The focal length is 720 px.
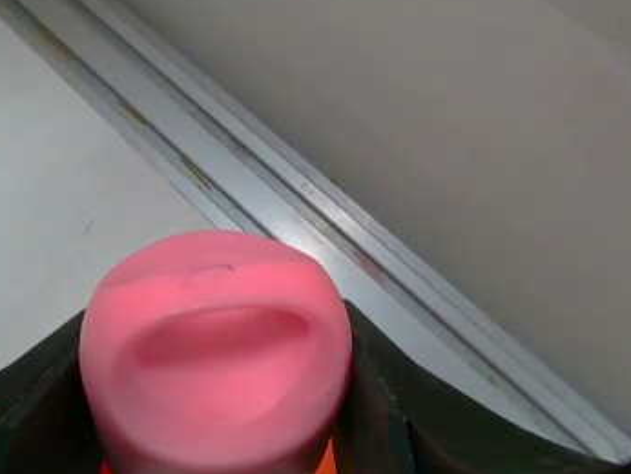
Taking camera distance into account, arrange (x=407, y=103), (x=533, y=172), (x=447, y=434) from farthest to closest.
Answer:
(x=407, y=103), (x=533, y=172), (x=447, y=434)

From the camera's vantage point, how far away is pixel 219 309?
109 mm

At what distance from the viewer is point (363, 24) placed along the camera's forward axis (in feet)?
1.15

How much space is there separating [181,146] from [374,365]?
1.126 feet

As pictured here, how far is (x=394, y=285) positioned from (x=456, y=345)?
0.151ft

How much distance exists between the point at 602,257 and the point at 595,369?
0.243 ft

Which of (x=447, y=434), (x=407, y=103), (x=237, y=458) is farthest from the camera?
(x=407, y=103)

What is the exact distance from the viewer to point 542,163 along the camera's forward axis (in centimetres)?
32.8

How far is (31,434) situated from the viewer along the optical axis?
88mm

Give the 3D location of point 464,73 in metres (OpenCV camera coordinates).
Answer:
(0.066, -0.073, 0.328)

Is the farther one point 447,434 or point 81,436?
point 81,436

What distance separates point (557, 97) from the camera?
30.2 centimetres

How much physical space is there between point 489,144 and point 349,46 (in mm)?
87

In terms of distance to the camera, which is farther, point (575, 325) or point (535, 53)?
point (575, 325)

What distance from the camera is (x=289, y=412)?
0.11 m

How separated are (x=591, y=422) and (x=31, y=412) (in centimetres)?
35.6

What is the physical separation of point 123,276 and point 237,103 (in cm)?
34.8

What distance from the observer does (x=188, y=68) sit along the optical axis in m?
0.46

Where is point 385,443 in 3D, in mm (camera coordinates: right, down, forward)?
(8, 25, 88)

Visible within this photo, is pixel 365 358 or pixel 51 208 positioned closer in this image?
pixel 365 358

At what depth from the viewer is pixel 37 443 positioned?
3.56 inches

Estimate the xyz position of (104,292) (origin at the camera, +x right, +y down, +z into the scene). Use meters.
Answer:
(-0.033, 0.009, 0.111)

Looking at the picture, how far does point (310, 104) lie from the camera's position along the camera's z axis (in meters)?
0.42
